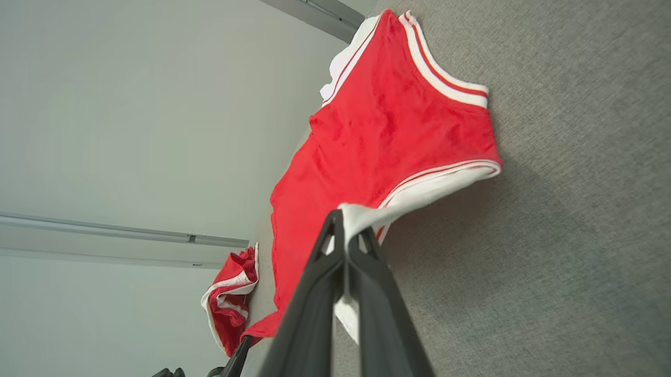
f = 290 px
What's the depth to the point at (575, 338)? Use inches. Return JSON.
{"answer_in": 5.3}

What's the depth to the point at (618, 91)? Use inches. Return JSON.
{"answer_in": 5.4}

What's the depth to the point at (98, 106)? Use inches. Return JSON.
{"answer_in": 27.4}

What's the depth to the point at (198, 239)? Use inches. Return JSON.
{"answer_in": 44.9}

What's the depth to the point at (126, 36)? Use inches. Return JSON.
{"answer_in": 23.8}

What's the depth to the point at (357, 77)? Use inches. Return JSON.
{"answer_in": 13.8}

